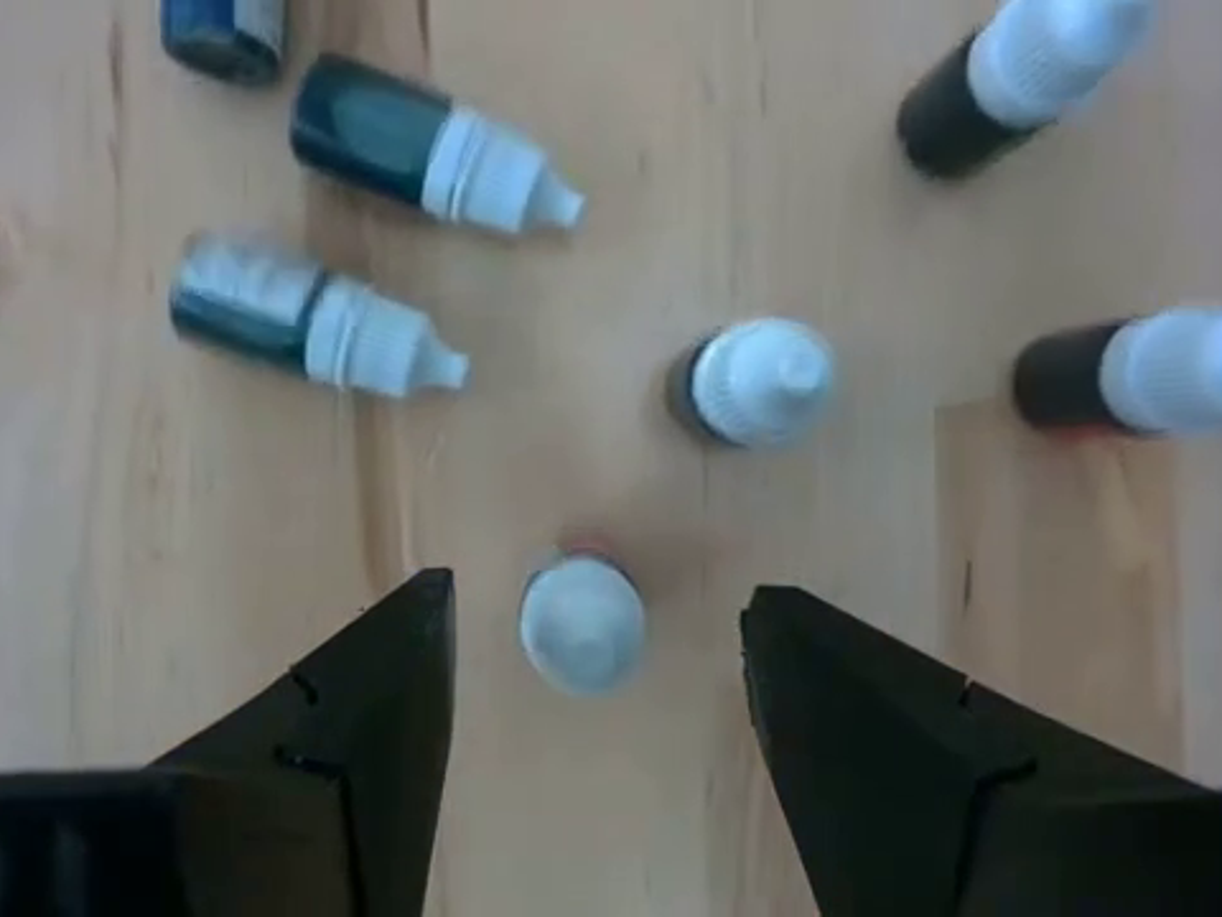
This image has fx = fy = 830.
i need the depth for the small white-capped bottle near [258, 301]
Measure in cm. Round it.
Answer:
13 cm.
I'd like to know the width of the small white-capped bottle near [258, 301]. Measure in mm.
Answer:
17 mm.
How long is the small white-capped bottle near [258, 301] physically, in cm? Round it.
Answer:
5 cm.
